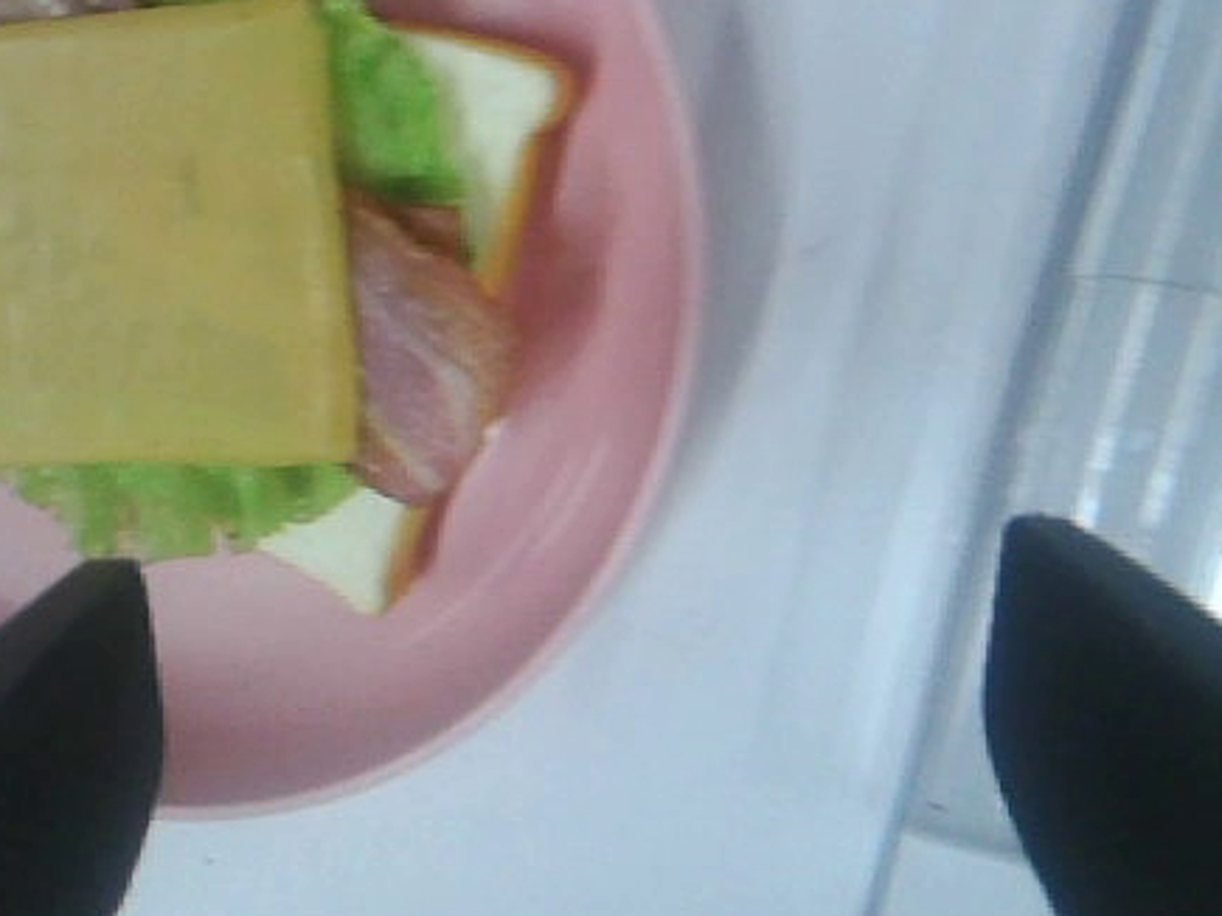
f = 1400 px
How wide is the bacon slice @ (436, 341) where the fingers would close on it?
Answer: 2.7 cm.
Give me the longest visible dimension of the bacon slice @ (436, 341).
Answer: 4.2 cm.
